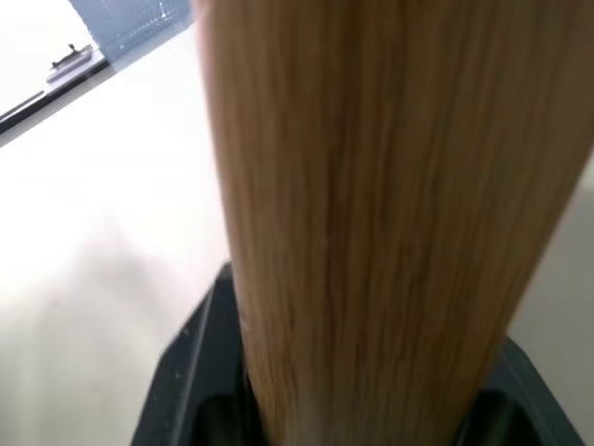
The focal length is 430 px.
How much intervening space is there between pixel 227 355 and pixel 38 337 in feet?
0.644

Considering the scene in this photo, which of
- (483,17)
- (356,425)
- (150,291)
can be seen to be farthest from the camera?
(150,291)

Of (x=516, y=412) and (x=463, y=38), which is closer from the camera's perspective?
(x=463, y=38)

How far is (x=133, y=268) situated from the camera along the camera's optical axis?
0.718 ft

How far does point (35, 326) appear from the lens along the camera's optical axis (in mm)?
217

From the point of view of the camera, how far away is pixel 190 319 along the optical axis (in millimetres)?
67

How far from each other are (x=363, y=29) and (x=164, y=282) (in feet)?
0.601

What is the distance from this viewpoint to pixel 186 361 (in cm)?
6.0

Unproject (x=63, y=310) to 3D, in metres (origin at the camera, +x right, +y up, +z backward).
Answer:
(-0.122, -0.046, -0.217)

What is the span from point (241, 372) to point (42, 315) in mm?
210

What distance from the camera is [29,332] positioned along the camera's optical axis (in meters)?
0.215

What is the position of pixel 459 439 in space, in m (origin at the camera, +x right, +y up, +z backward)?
(0.023, -0.031, -0.061)

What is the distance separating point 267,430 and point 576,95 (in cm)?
5.6

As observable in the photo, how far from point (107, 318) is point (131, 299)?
0.54 inches

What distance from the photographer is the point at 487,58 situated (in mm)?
38

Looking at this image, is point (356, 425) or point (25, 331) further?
point (25, 331)

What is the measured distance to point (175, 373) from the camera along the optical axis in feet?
0.192

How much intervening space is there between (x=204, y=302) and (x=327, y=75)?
0.045 m

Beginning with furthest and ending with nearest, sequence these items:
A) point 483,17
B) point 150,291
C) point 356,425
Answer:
point 150,291 → point 356,425 → point 483,17

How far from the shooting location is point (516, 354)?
2.54 inches

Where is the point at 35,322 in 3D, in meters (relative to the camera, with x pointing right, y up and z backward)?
(-0.139, -0.053, -0.219)

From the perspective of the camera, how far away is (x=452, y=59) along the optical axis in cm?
3.8

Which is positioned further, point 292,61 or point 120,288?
point 120,288
